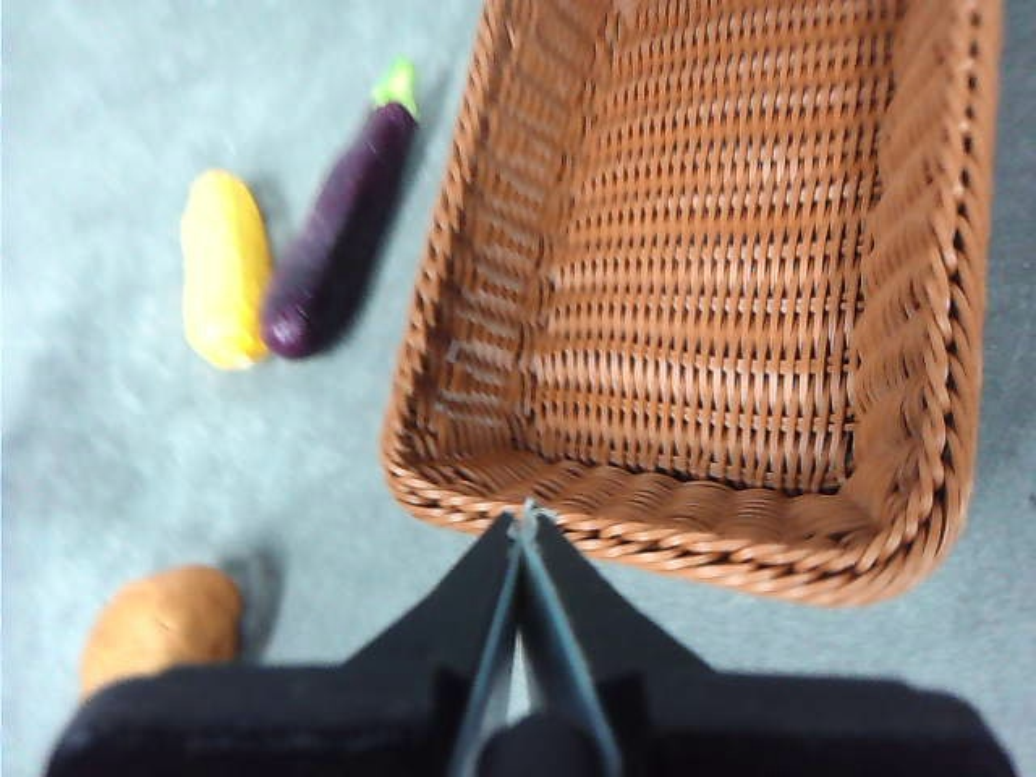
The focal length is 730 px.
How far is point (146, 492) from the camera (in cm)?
41.6
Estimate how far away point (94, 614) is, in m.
0.407
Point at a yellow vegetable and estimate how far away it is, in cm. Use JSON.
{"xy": [220, 227], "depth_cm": 41.6}
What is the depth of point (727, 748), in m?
0.053
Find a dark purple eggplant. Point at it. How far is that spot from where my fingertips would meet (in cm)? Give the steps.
Where the fingertips would meet: at (530, 527), depth: about 13.4 cm
Dark purple eggplant: at (318, 284), depth: about 37.1 cm
Forward = object depth - fingertip depth = 37.1 - 13.4 = 23.7 cm
Right of the fingertips: about -10.8 cm
Down from the fingertips: about -7.8 cm
Total distance = sqrt(forward^2 + right^2 + down^2) = sqrt(23.7^2 + (-10.8)^2 + (-7.8)^2) = 27.2 cm
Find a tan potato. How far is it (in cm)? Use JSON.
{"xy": [174, 615], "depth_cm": 32.4}
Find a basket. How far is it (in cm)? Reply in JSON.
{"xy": [696, 322], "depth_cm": 29.0}
